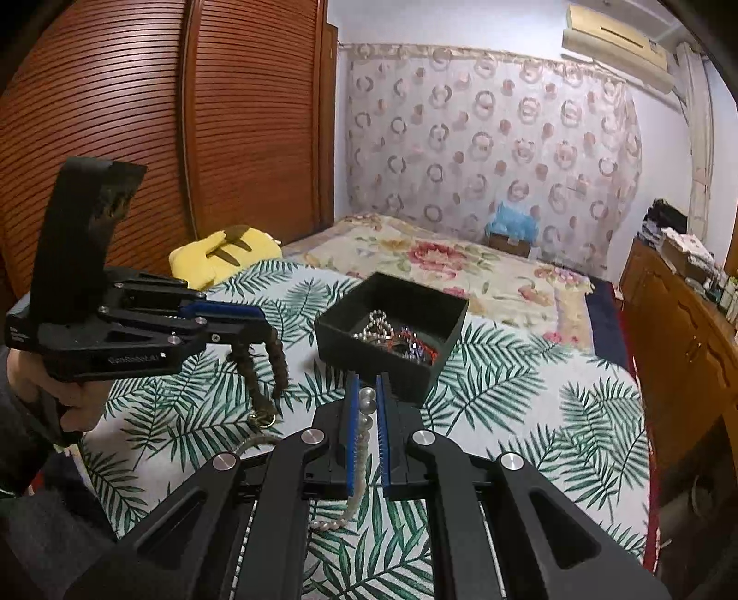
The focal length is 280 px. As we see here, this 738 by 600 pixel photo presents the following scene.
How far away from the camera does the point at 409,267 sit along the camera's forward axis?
1.142 m

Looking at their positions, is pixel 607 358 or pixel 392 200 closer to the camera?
pixel 607 358

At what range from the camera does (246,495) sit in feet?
0.198

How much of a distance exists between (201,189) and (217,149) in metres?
0.157

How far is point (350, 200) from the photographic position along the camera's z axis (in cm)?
238.2

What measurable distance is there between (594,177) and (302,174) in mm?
1903

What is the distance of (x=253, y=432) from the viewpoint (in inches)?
9.27

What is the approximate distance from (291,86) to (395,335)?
1252mm

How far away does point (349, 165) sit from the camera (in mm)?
2202

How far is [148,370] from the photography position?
0.343 feet

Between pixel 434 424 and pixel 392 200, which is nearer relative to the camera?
pixel 434 424

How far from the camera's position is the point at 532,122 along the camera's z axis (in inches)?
54.75

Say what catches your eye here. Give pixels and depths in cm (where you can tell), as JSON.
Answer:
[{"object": "white pearl necklace", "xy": [362, 443]}, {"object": "brown beads", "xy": [276, 363], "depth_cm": 19.8}, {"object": "black open jewelry box", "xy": [369, 351], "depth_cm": 26.1}]

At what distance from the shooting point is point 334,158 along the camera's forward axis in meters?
2.123

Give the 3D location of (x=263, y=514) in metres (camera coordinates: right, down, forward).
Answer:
(-0.023, 0.045, 0.048)

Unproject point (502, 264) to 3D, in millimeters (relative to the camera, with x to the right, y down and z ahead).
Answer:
(631, -221, 1210)

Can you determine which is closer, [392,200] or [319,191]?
[319,191]

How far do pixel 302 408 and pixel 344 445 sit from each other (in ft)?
0.660
